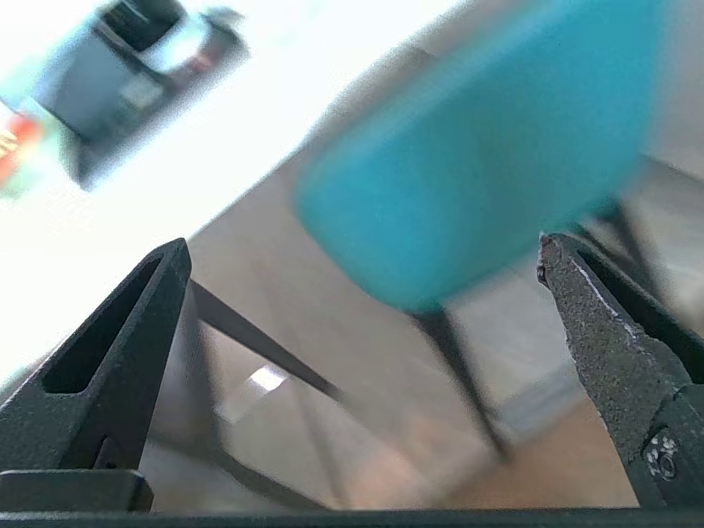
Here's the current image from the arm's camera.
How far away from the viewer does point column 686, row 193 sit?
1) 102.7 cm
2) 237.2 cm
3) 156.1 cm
1)
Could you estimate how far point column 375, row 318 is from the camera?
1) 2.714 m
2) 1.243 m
2)
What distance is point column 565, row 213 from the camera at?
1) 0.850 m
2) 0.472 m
2)
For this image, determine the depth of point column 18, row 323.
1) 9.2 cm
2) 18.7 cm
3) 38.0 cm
3)
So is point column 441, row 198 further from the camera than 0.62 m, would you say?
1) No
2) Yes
1)
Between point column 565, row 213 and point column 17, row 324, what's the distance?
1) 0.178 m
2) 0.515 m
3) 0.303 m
2)
